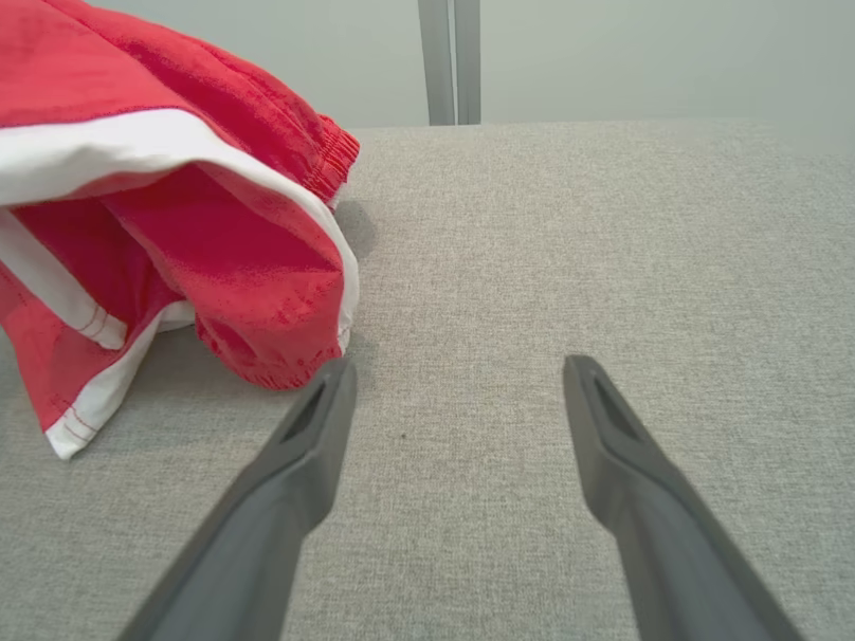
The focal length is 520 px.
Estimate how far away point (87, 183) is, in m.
0.16
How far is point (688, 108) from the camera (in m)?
0.70
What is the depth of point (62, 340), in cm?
23.0
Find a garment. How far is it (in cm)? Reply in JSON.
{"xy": [123, 169], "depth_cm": 15.5}
